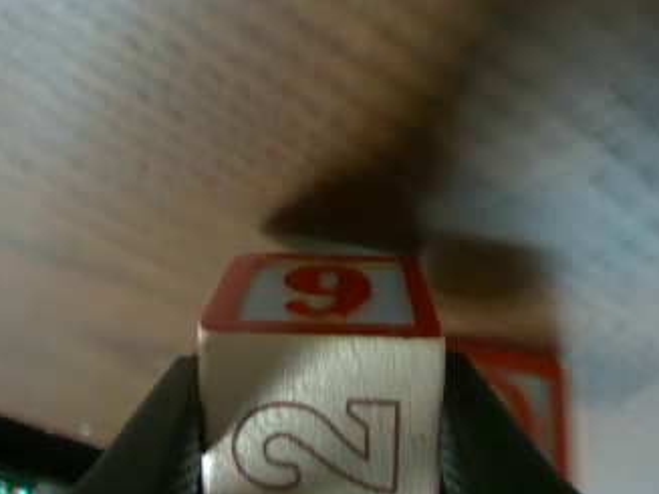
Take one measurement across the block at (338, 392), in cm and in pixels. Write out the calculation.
Actual size ≈ 2.8 cm
Edge pixels: (200, 392), (440, 392)
Size in the image = 440 − 200 = 240 px
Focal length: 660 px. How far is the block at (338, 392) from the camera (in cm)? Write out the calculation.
Distance from the camera = focal length × actual size ÷ size in the image = 660 × 2.8 ÷ 240 = 7.7 cm
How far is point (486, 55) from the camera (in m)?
0.068
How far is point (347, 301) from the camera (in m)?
0.085
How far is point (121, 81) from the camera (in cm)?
8.2
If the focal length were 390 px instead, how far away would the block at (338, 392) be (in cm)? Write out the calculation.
Distance from the camera = focal length × actual size ÷ size in the image = 390 × 2.8 ÷ 240 = 4.5 cm
